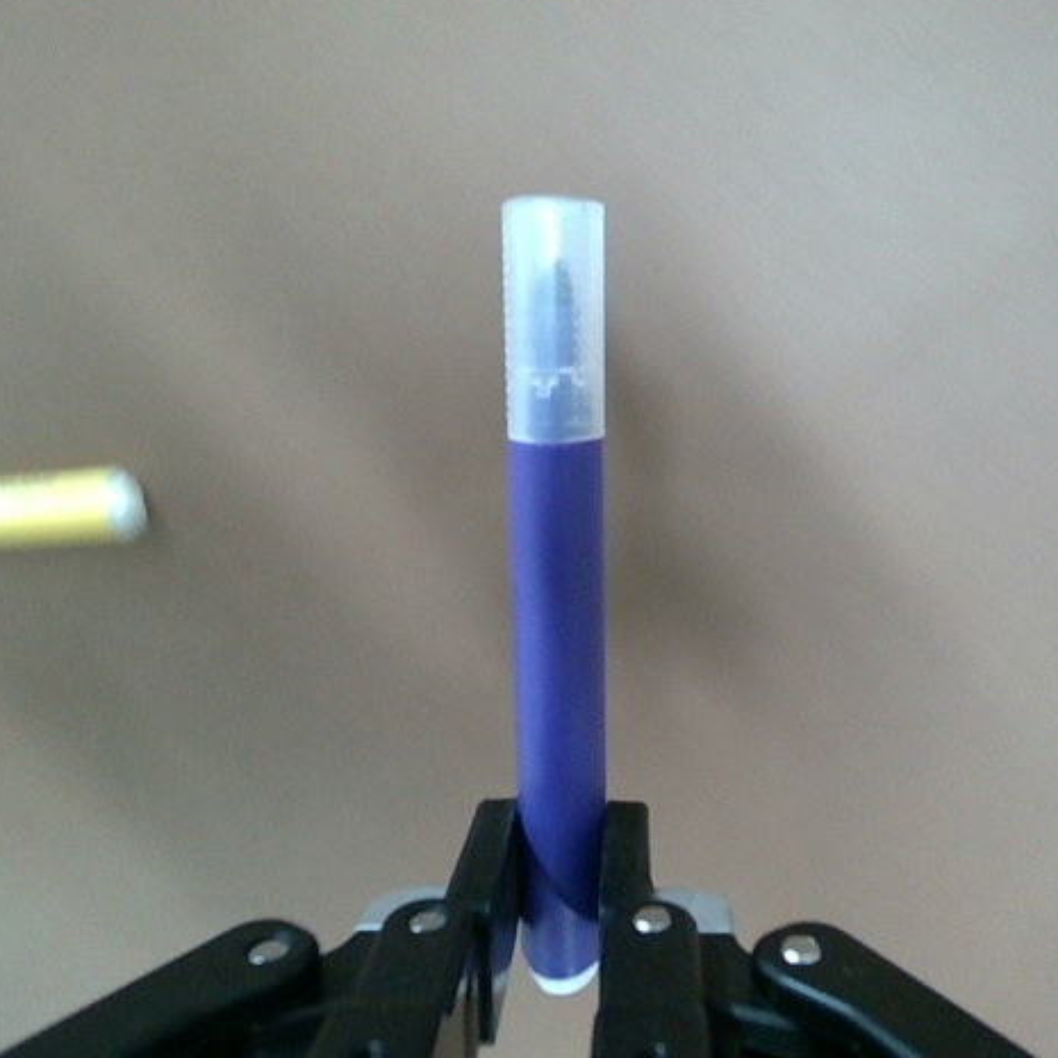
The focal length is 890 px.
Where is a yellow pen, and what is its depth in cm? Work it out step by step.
Location: (5, 515)
Edge pixels: (10, 476), (16, 549)
Size in pixels = √((16 - 10)² + (549 - 476)²) = 73 px
Real size ≈ 2.5 cm
Distance from the camera = focal length × real size / size in pixels = 890 × 2.5 / 73 = 30.5 cm
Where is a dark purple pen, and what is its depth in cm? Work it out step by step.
Location: (556, 581)
Edge pixels: (552, 198), (555, 990)
Size in pixels = √((555 - 552)² + (990 - 198)²) = 792 px
Real size ≈ 13.3 cm
Distance from the camera = focal length × real size / size in pixels = 890 × 13.3 / 792 = 14.9 cm
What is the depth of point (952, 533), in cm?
25.1
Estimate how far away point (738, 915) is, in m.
0.29
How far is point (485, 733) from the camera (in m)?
0.29
